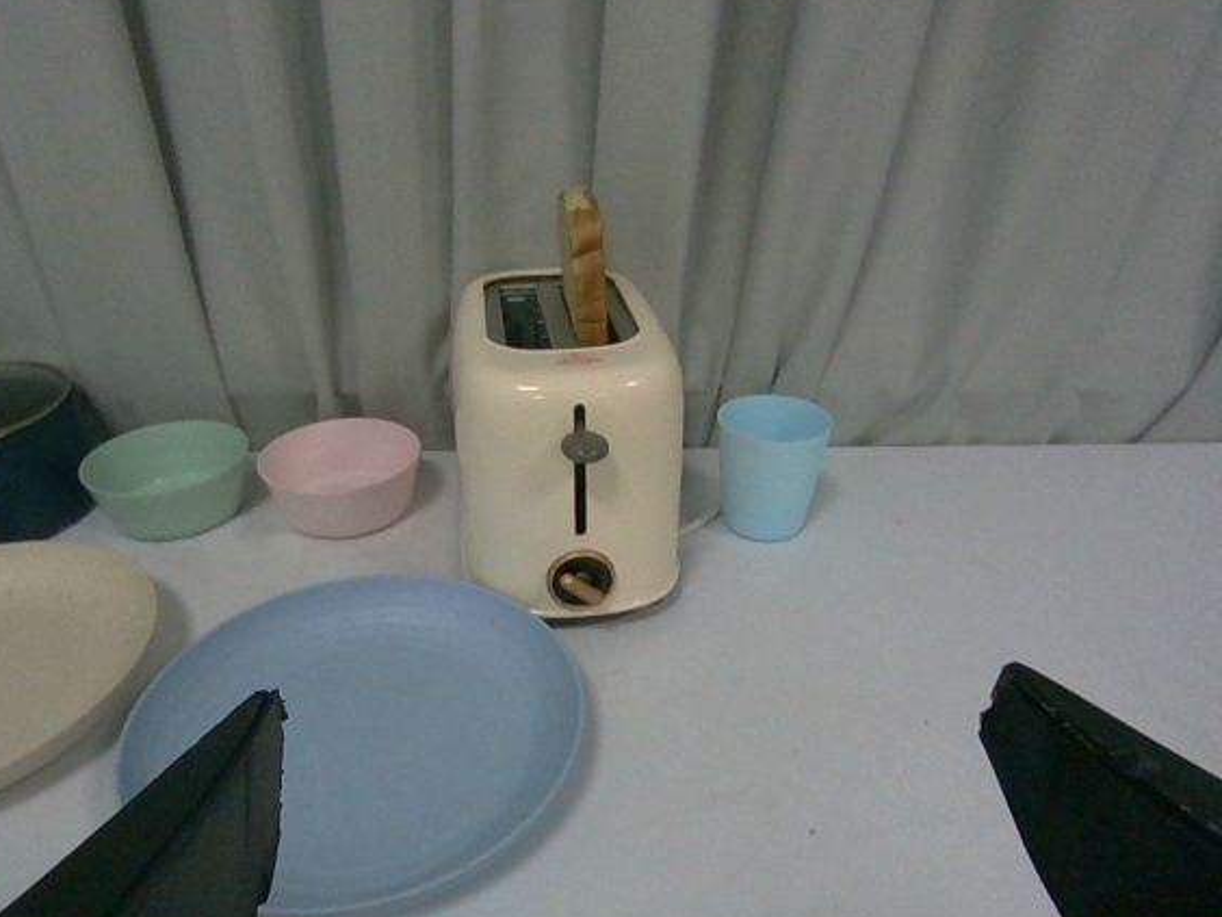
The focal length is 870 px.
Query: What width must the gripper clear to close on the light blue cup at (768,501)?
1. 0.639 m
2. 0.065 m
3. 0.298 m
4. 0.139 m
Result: 2.
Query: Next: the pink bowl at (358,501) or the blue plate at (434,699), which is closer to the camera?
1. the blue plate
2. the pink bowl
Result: 1.
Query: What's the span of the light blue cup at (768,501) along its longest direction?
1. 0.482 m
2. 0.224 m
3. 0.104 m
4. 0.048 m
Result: 3.
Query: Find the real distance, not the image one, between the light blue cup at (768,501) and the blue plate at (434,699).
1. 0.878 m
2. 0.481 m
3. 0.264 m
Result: 3.
